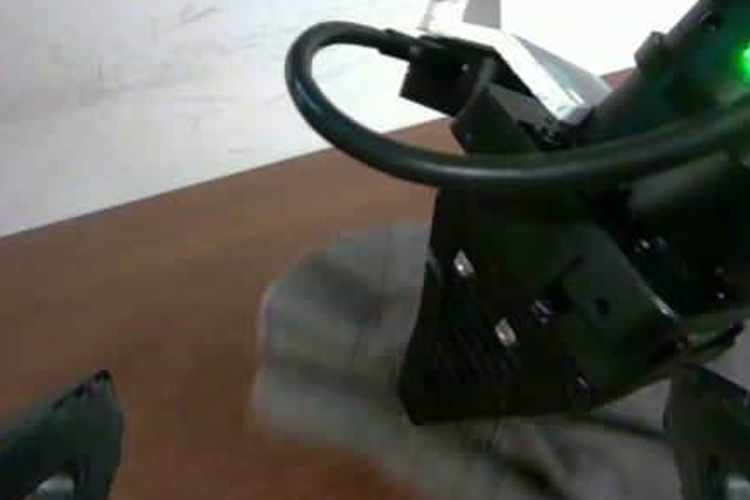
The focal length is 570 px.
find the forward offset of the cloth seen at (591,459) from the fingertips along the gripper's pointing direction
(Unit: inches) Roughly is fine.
4
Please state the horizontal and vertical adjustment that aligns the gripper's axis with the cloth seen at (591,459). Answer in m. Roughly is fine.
0.09 right, 0.14 down
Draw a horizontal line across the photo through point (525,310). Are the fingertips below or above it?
below
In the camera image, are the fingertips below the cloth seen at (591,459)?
no
